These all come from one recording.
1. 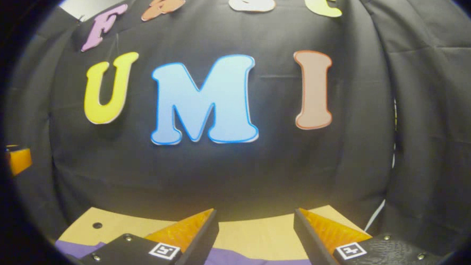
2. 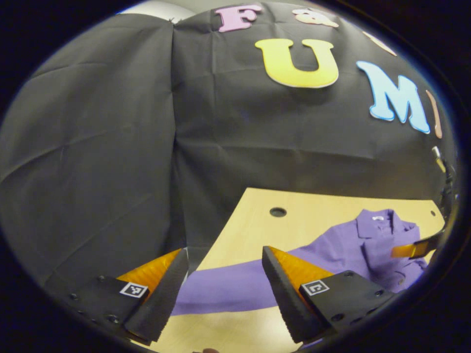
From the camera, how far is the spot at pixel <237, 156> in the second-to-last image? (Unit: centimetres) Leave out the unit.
54.0
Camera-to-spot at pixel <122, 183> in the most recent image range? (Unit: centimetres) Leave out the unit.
50.2
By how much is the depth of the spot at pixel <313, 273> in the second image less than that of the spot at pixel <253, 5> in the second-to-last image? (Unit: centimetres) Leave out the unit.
45.1
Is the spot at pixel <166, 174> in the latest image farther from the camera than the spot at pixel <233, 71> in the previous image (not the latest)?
yes
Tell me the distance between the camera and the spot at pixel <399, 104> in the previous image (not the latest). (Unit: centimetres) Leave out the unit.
45.2
